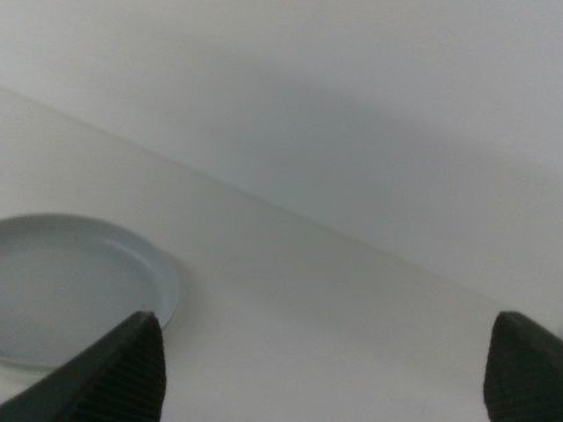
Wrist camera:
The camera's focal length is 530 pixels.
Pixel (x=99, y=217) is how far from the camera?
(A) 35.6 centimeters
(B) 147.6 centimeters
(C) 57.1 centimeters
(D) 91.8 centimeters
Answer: (C)
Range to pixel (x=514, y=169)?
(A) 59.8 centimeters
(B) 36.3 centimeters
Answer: (A)
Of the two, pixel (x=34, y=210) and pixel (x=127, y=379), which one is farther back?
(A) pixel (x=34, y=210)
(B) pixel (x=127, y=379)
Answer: (A)
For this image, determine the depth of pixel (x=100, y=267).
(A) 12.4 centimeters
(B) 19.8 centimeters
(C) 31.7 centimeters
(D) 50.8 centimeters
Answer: (D)
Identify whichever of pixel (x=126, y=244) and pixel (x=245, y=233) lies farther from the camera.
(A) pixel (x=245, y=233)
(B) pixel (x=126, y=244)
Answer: (A)
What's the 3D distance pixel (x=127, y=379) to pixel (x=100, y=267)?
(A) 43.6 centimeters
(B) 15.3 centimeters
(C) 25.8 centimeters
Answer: (A)
